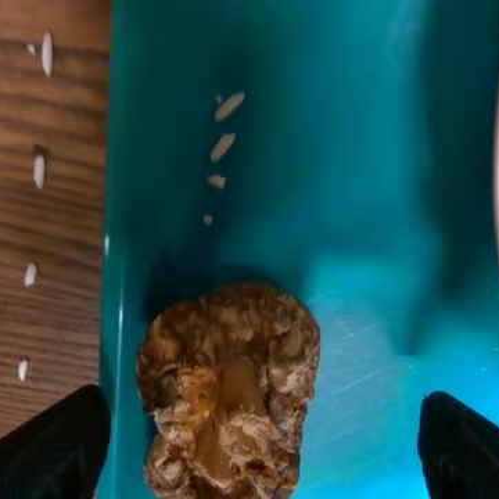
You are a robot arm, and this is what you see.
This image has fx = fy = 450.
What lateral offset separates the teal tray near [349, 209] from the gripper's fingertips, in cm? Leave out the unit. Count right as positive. 1.9
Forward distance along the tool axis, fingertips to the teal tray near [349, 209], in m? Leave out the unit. 0.019
